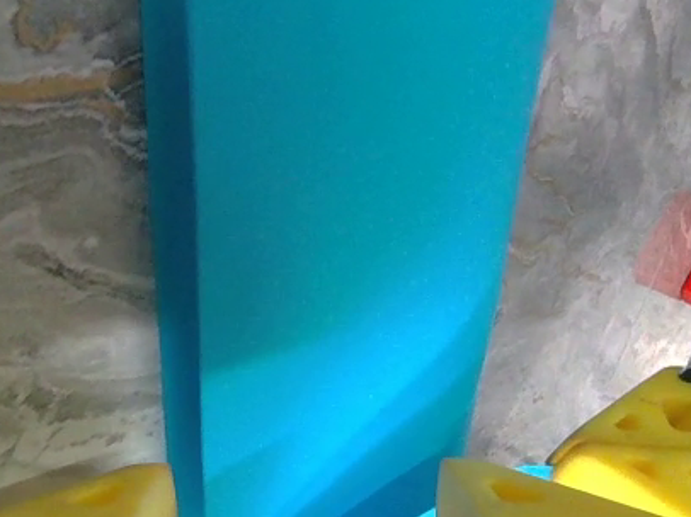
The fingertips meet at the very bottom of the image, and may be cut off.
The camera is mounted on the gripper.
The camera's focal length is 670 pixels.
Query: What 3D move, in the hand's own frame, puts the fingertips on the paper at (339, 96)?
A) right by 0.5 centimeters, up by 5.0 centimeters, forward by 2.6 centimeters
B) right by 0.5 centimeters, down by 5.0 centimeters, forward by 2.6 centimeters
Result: A
